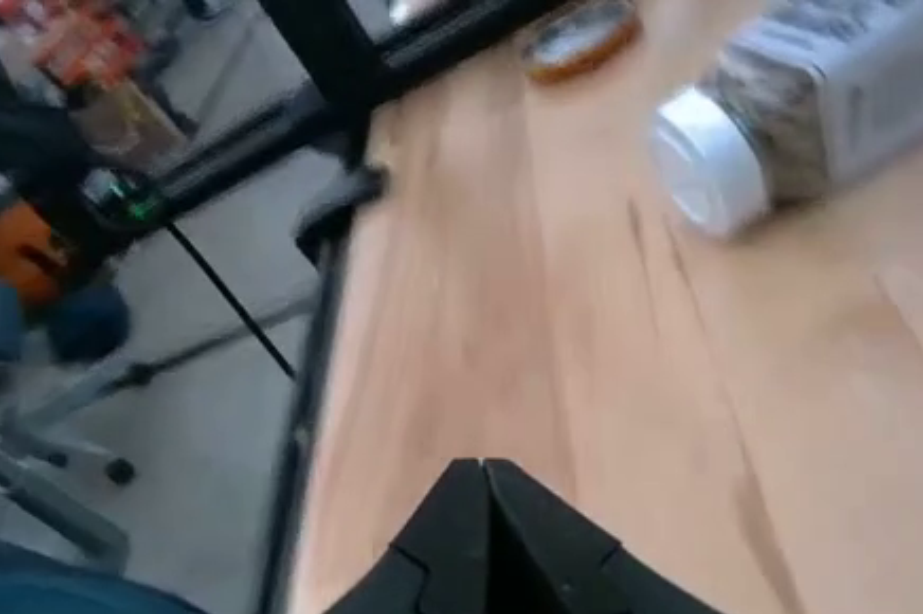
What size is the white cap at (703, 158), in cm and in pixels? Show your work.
Physical size ≈ 4.3 cm
Opposite edges: (667, 101), (746, 225)
Apparent size = √((746 - 667)² + (225 - 101)²) = 147 px
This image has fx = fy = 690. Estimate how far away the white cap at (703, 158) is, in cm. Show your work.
Distance from the camera = focal length × physical size / apparent size = 690 × 4.3 / 147 = 20.2 cm
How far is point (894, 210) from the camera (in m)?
0.19
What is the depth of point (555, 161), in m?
0.29
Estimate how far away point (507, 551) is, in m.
0.08
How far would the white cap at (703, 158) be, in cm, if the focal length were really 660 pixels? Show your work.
Distance from the camera = focal length × physical size / apparent size = 660 × 4.3 / 147 = 19.3 cm
